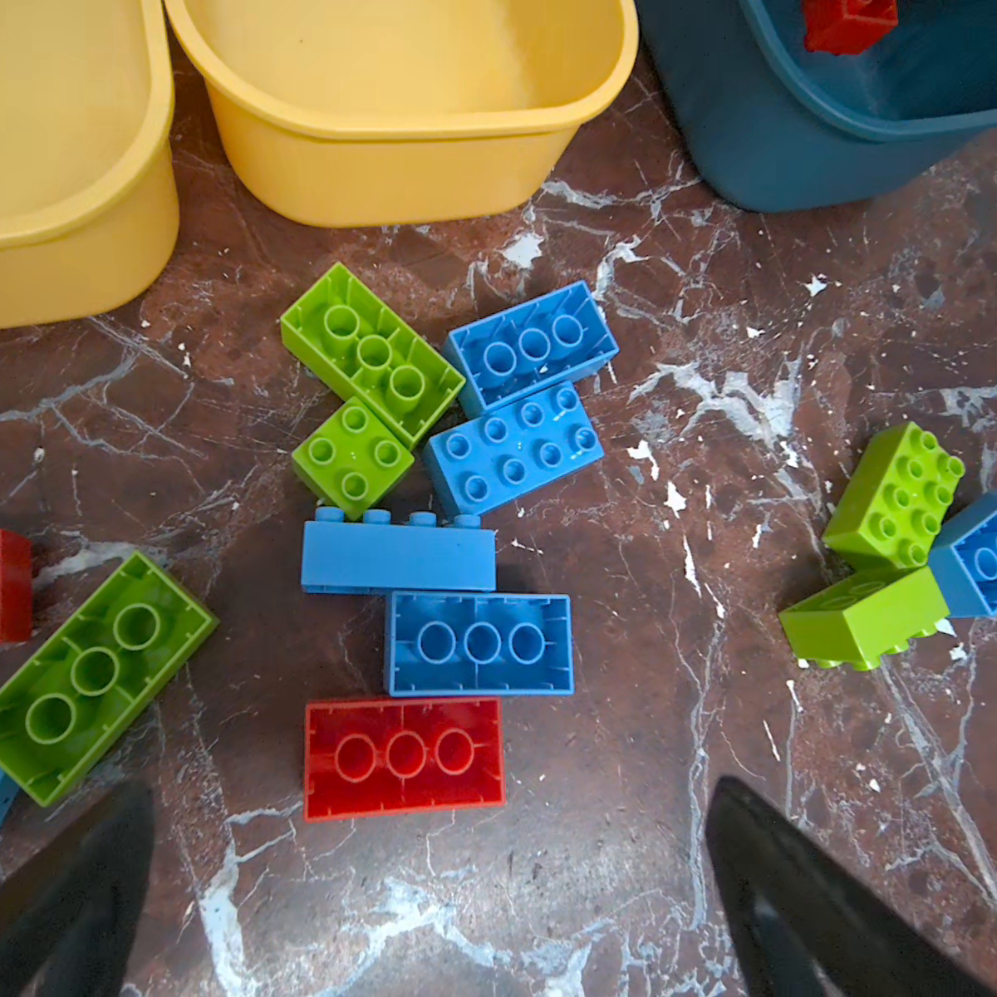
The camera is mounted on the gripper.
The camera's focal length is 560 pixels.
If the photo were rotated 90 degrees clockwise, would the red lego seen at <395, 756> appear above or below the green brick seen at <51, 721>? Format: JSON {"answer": "below"}
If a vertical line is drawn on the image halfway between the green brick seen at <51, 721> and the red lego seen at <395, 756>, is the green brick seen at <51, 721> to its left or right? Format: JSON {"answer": "left"}
